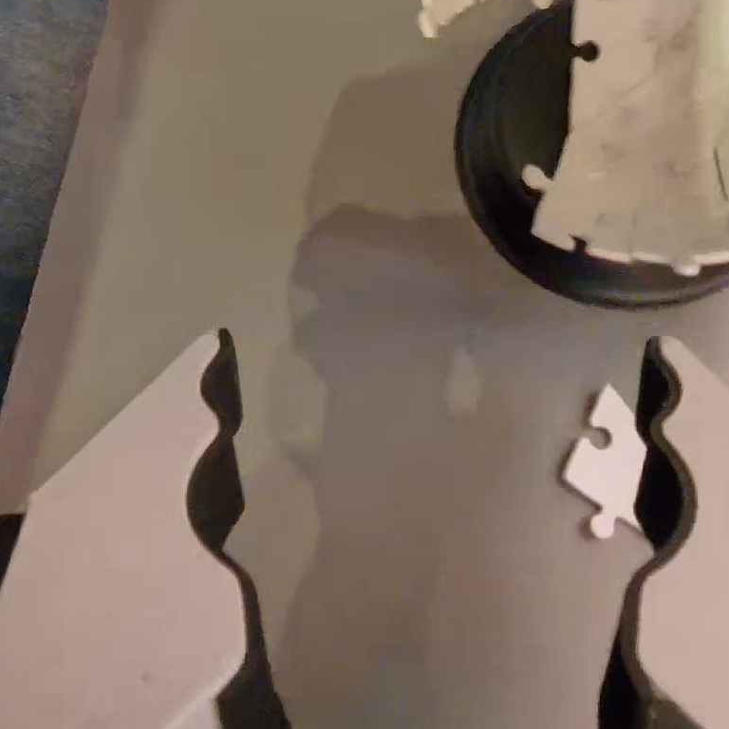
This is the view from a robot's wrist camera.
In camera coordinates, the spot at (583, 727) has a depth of 0.17 metres.
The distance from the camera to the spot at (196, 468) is 0.10 metres.
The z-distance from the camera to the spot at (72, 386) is 0.20 metres.
